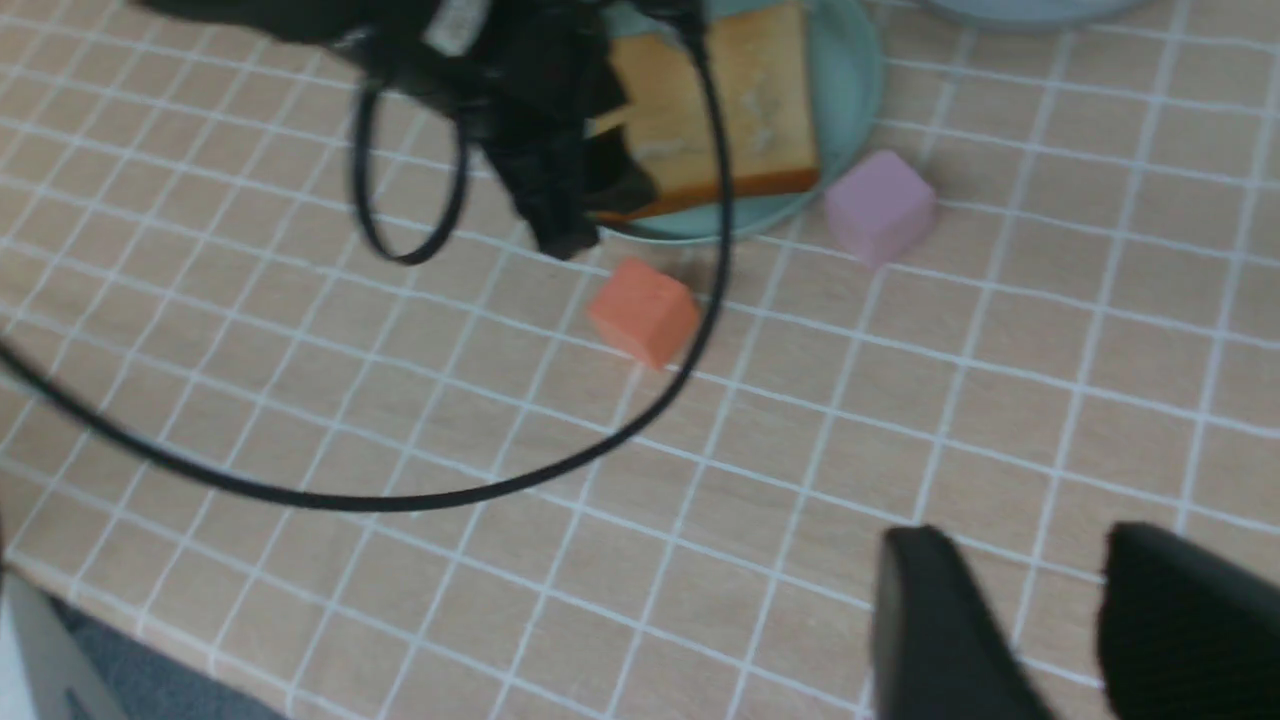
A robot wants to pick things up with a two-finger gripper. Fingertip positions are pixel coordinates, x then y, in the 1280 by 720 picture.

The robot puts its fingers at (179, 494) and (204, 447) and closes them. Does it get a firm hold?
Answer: Yes

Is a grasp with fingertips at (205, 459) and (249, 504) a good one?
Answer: No

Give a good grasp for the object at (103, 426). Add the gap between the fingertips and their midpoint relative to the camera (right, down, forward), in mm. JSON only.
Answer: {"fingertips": [[214, 506], [239, 458]], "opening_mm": 27, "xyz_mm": [-224, 55, 472]}

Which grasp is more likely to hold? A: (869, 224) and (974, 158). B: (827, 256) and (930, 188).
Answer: B

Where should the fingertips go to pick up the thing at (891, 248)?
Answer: [[801, 260], [944, 173]]

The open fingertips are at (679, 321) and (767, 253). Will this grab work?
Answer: Yes

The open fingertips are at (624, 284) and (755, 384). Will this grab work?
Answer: No

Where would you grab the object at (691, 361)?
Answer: [[623, 393], [746, 270]]

